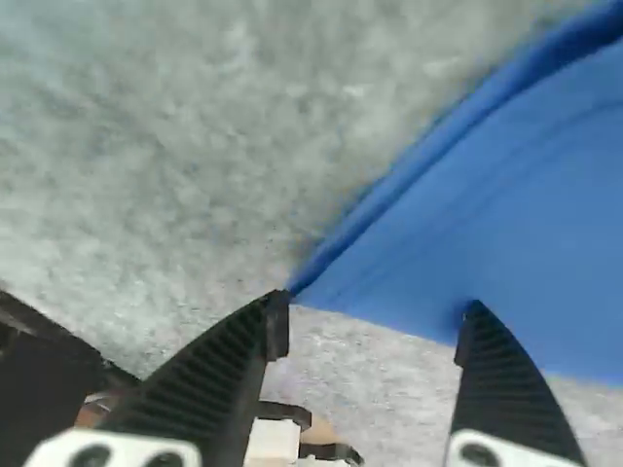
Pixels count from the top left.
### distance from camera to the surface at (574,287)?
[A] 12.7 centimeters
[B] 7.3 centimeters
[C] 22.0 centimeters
[A] 12.7 centimeters

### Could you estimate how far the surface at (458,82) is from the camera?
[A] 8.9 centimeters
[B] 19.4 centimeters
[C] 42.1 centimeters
[A] 8.9 centimeters

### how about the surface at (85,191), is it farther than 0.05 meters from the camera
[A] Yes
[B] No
[A] Yes

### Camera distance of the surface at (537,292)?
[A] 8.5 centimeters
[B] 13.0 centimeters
[B] 13.0 centimeters

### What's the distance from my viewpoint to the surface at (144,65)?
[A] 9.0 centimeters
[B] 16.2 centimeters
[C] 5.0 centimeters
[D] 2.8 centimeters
[A] 9.0 centimeters

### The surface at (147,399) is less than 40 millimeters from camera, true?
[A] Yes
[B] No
[B] No

